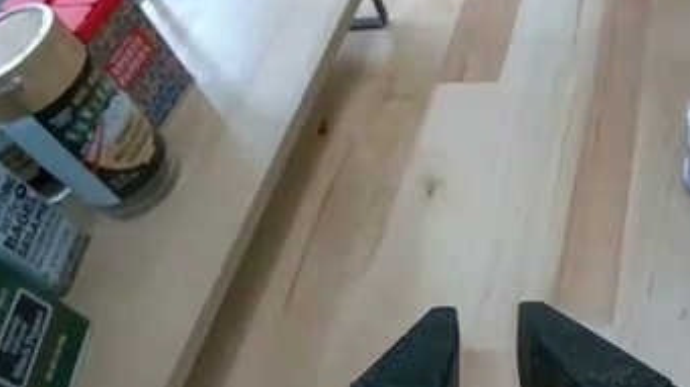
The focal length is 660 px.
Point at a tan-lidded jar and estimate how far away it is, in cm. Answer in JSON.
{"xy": [21, 71], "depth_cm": 29.6}
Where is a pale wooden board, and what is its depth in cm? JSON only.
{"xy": [249, 31], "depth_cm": 45.6}
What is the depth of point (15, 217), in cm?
33.0
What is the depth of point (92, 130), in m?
0.331
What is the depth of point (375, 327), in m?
0.344
